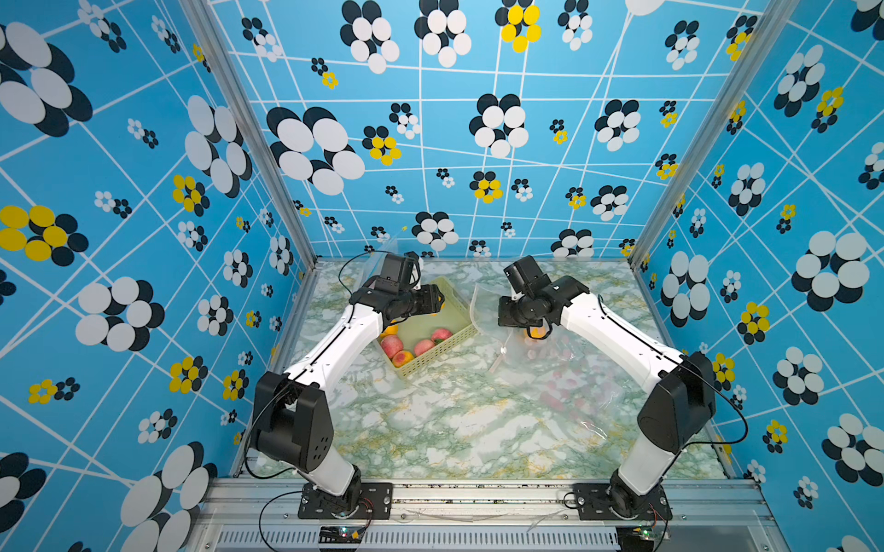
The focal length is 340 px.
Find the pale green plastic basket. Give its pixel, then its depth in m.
(454, 314), 1.090 m
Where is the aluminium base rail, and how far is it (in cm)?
(258, 516), 68.0 cm
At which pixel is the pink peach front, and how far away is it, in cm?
(425, 345), 93.7 cm
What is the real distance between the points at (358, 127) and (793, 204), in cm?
100.9
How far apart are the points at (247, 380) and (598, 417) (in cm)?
93.1
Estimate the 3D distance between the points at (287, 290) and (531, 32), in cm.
100.5
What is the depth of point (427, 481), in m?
0.789
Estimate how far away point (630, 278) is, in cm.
116.8
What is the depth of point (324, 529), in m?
0.735
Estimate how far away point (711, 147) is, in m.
0.896
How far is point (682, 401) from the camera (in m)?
0.448
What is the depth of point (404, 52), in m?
0.788
